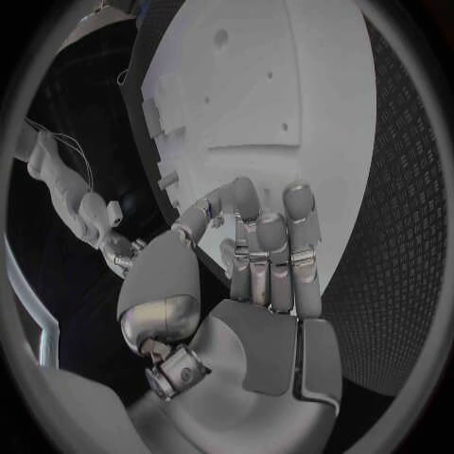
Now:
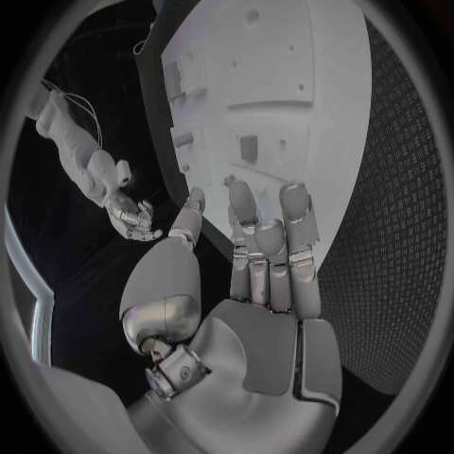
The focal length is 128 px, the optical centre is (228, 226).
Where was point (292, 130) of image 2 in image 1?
[277, 179]
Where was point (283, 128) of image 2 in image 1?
[266, 175]
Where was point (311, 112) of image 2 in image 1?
[299, 153]
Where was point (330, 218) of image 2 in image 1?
[323, 263]
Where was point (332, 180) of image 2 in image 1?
[324, 227]
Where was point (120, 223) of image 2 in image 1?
[115, 266]
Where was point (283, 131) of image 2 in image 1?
[267, 180]
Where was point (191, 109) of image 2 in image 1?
[174, 146]
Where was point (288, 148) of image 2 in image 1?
[273, 198]
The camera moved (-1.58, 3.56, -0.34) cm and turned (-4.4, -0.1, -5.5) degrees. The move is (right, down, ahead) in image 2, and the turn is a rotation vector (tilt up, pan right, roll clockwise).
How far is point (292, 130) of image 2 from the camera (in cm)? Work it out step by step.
Match in image 1: (277, 179)
Lens distortion: too large to triangulate
Depth ≈ 9.5 cm
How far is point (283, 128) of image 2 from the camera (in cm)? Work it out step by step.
Match in image 1: (266, 175)
Lens distortion: too large to triangulate
Depth ≈ 10.0 cm
